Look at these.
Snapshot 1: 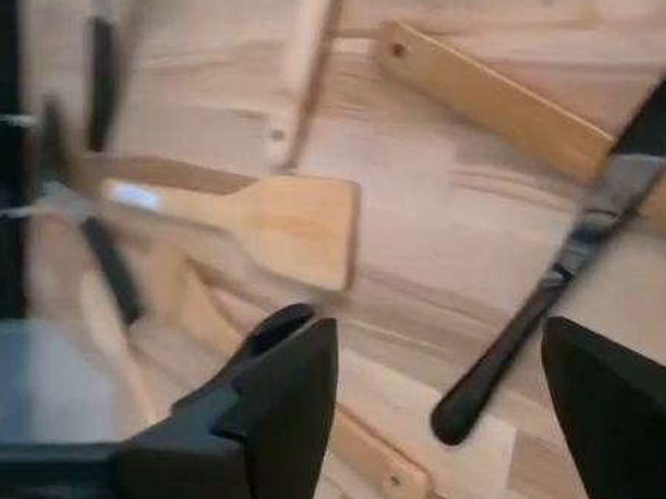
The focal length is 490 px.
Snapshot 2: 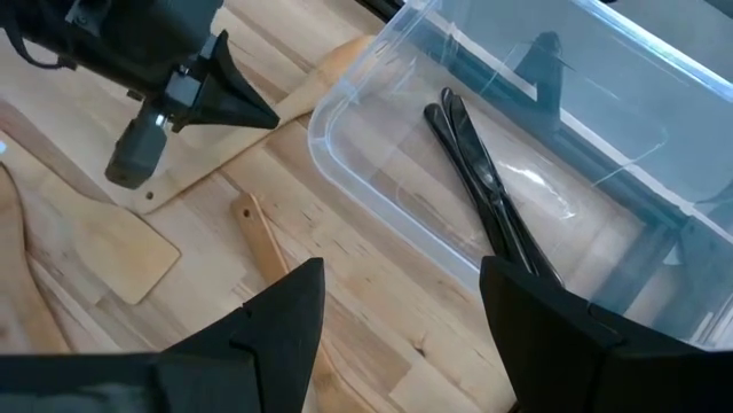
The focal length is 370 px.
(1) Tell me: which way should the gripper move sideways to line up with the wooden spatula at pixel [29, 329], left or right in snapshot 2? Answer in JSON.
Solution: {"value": "left"}
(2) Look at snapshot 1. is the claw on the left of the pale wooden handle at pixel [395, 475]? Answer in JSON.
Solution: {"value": false}
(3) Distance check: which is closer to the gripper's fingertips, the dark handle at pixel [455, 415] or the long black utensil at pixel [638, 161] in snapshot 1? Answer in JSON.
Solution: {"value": "long black utensil"}
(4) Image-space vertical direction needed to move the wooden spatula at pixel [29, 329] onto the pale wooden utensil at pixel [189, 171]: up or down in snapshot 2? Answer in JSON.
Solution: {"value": "up"}
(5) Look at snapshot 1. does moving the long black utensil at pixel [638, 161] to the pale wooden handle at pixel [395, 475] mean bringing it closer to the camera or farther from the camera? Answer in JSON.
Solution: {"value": "farther"}
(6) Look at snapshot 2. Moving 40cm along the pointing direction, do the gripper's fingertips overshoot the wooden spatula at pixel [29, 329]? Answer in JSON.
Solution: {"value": true}
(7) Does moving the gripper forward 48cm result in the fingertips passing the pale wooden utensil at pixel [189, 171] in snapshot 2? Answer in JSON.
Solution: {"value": true}
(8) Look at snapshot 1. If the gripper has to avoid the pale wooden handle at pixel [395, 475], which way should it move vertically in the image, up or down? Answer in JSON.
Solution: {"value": "up"}
